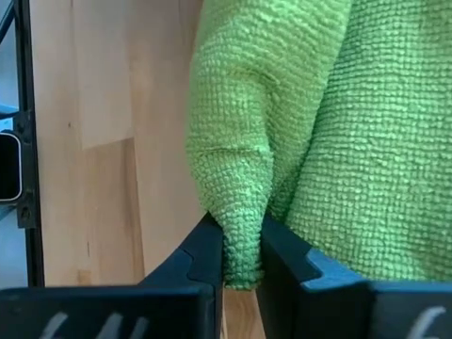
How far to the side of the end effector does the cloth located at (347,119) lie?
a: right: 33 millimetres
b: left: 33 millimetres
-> a
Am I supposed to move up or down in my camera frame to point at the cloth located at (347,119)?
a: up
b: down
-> a
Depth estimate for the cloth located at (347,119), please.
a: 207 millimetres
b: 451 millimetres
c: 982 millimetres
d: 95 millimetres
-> d
